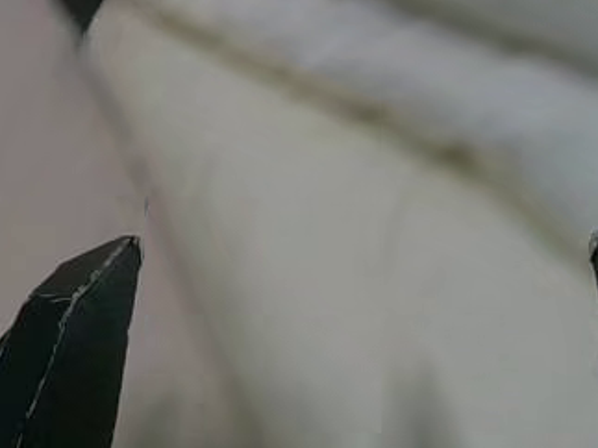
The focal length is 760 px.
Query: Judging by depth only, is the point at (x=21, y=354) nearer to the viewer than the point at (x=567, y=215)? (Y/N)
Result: Y
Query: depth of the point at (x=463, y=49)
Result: 24.7 cm
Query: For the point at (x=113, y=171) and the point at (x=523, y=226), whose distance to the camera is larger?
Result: the point at (x=113, y=171)
